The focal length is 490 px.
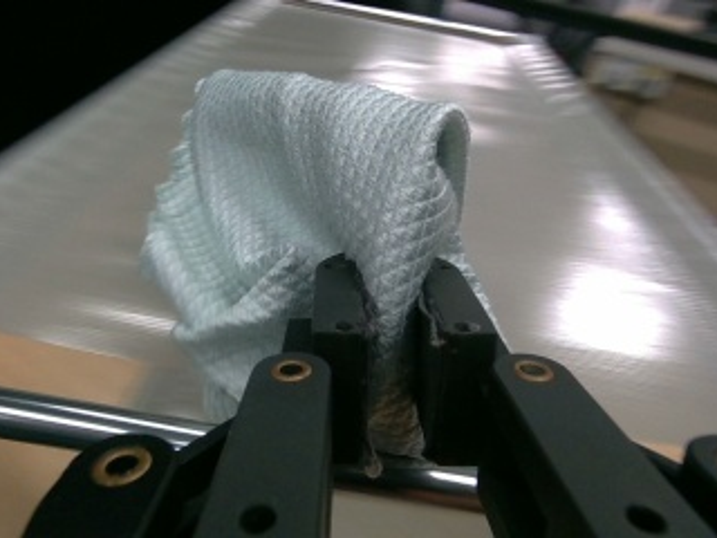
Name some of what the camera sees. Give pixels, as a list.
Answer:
- cloth (308, 211)

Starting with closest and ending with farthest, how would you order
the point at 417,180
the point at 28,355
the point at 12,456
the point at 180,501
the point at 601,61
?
the point at 180,501 → the point at 417,180 → the point at 12,456 → the point at 28,355 → the point at 601,61

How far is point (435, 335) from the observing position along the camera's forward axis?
7.8 centimetres

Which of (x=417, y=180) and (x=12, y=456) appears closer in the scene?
(x=417, y=180)

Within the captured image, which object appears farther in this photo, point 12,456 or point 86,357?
point 86,357

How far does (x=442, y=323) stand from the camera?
0.255 ft

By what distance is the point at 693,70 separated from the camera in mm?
1305

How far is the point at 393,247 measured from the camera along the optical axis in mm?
87

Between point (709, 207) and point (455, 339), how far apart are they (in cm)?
166.5

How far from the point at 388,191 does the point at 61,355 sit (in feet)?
1.107

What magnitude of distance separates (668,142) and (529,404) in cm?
162.3

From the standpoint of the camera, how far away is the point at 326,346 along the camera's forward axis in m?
0.075

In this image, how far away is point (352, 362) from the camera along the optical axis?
0.247 ft

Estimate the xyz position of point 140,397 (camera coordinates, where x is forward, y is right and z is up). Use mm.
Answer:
(320, -146, -86)

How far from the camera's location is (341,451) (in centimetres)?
7.8

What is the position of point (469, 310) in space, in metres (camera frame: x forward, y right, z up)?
(0.081, 0.018, -0.007)

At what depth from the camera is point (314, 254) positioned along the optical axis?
0.341ft
